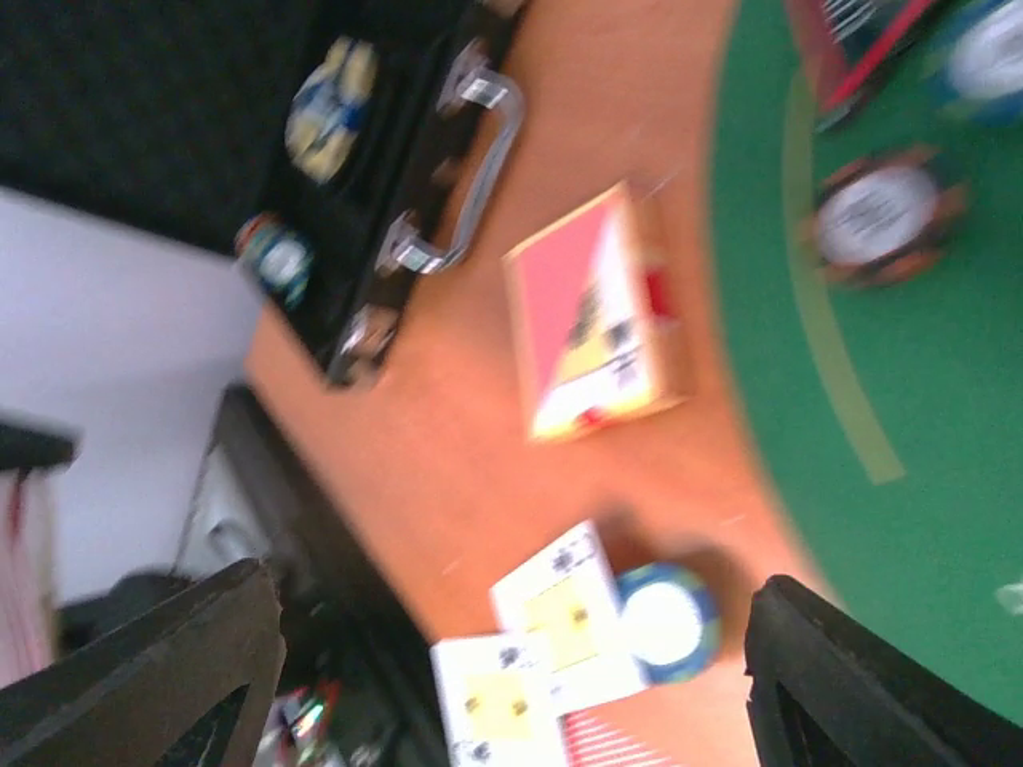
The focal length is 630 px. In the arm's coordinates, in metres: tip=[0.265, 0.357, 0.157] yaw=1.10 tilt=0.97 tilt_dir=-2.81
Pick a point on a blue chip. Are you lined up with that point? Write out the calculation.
Blue chip: pixel (668, 611)
Going straight down, the gripper lands at: (853, 546)
Gap right in the image ≈ -0.055 m
Gap up in the image ≈ -0.025 m
Image right, in the arm's axes = (cos(yaw), sin(yaw)) = (cos(1.10), sin(1.10)) = (0.454, 0.891)
Image up, in the arm's axes = (-sin(yaw), cos(yaw)) = (-0.891, 0.454)
Move = gap right × image right + gap up × image up = -0.055 × (0.454, 0.891) + (-0.025) × (-0.891, 0.454) = (-0.003, -0.060) m
Target = tip + move = (0.265, 0.357) + (-0.003, -0.060) = (0.262, 0.297) m
Distance to move = √((-0.003)² + (-0.060)²) = 0.060 m
Lined up (within 0.02 m)? 0.060 ≥ 0.02, so no
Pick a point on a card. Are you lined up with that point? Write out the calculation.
Card: pixel (560, 598)
Going straight down, the gripper lands at: (853, 546)
Gap right in the image ≈ -0.112 m
Gap up in the image ≈ -0.029 m
Image right, in the arm's axes = (cos(yaw), sin(yaw)) = (cos(1.10), sin(1.10)) = (0.454, 0.891)
Image up, in the arm's axes = (-sin(yaw), cos(yaw)) = (-0.891, 0.454)
Move = gap right × image right + gap up × image up = -0.112 × (0.454, 0.891) + (-0.029) × (-0.891, 0.454) = (-0.025, -0.113) m
Target = tip + move = (0.265, 0.357) + (-0.025, -0.113) = (0.240, 0.244) m
Distance to move = √((-0.025)² + (-0.113)²) = 0.116 m
Lined up (within 0.02 m)? 0.116 ≥ 0.02, so no
